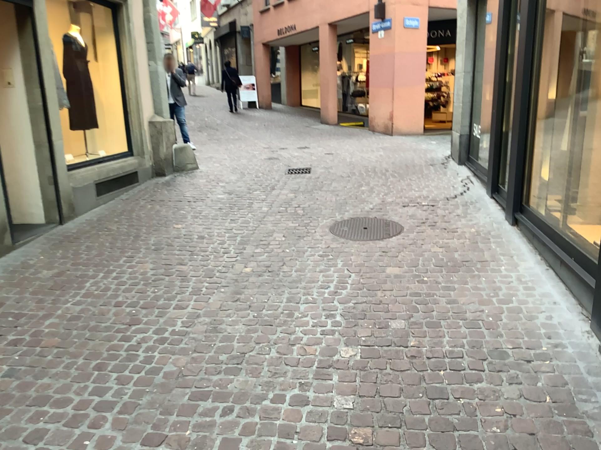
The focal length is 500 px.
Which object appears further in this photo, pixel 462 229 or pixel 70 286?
pixel 462 229

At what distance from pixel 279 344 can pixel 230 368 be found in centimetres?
33

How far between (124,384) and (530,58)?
3992mm

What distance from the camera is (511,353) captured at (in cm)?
258

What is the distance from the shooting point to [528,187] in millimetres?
4332

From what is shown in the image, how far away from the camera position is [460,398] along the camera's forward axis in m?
2.29

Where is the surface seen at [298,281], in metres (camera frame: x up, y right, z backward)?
(-0.42, 0.02, -3.68)

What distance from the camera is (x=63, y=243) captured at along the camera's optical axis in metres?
4.60

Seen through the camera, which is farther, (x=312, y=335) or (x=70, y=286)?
(x=70, y=286)

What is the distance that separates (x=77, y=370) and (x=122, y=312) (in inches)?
26.7

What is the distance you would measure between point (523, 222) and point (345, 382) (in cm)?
270

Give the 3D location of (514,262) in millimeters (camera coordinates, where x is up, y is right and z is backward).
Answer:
(-279, 1636, -3719)

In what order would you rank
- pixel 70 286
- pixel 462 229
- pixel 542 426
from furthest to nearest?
pixel 462 229, pixel 70 286, pixel 542 426

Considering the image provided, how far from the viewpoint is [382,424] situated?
217 cm

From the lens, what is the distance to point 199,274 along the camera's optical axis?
3.88 metres

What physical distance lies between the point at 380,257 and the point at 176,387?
2.05 metres

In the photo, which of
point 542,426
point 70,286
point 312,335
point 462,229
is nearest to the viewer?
point 542,426

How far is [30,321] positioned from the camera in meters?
3.22

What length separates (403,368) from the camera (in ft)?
8.36

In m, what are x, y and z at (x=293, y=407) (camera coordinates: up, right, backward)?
(-0.85, -0.01, -2.31)

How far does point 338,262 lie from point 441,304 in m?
1.03

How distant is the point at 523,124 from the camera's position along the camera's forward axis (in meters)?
4.33
